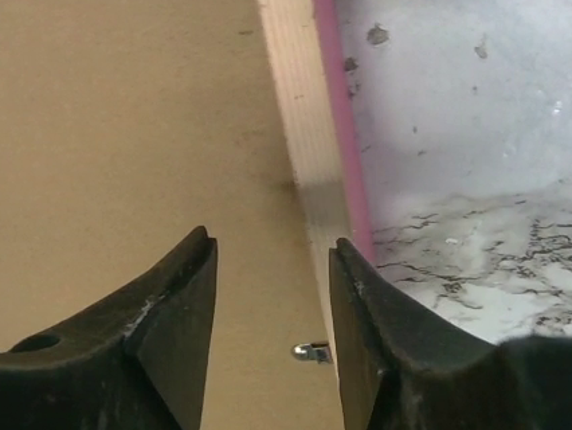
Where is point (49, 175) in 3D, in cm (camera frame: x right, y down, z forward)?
(-9.1, -1.5, 20.1)

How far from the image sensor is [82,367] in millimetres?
62

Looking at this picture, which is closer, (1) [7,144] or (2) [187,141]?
(2) [187,141]

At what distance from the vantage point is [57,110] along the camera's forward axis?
184mm

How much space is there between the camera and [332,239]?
0.16m

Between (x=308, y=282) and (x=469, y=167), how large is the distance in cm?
6.6

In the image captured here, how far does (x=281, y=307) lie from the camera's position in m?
0.19

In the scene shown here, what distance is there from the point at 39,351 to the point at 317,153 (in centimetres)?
9.6

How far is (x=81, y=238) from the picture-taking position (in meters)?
0.21

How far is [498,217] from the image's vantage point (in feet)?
0.52

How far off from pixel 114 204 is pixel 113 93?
44 mm

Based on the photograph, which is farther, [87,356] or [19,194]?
[19,194]

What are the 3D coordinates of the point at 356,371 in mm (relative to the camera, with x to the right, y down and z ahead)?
(12, 28, 95)

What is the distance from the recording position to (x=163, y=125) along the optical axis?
0.563ft

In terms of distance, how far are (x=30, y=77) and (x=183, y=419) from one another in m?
0.13

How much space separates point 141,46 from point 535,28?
11.3cm

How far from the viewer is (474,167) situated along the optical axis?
6.09 inches

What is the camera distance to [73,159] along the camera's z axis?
19.2cm

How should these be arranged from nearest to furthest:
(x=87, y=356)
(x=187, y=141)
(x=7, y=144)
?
(x=87, y=356) < (x=187, y=141) < (x=7, y=144)

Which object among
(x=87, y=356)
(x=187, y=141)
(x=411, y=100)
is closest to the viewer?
(x=87, y=356)

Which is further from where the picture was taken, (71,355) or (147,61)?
(147,61)

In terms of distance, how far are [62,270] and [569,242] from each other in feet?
0.63

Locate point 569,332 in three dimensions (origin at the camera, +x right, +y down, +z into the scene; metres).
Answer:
(0.092, 0.038, 0.171)
